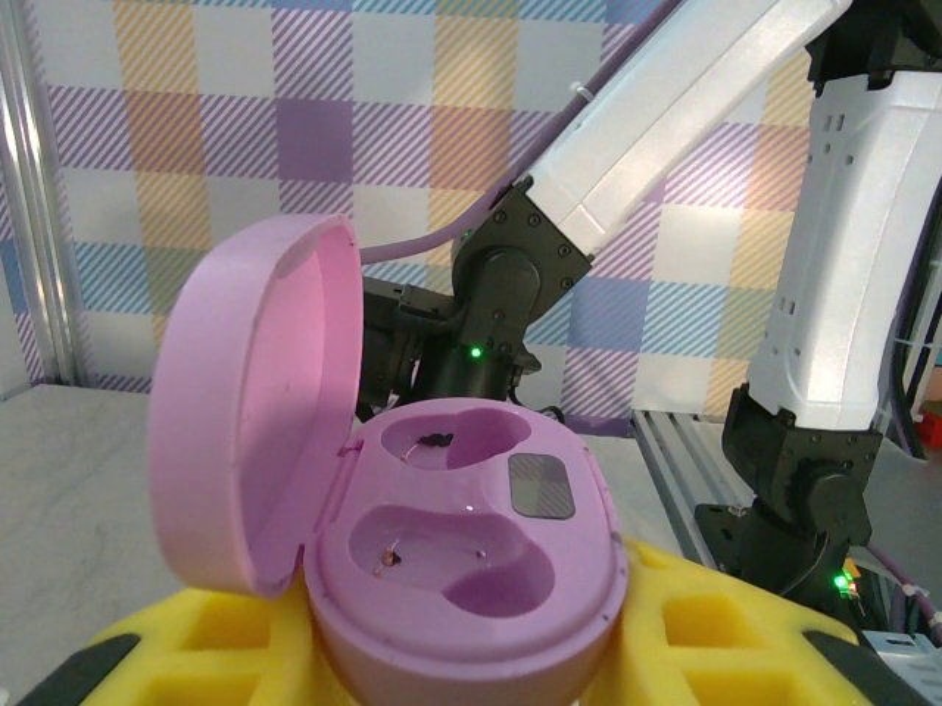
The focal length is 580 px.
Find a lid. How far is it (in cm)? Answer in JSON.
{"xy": [246, 312], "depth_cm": 5.1}
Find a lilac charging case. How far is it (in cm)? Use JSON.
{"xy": [462, 565], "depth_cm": 7.0}
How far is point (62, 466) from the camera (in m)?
0.524
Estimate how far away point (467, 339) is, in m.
0.301
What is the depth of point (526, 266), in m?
0.287
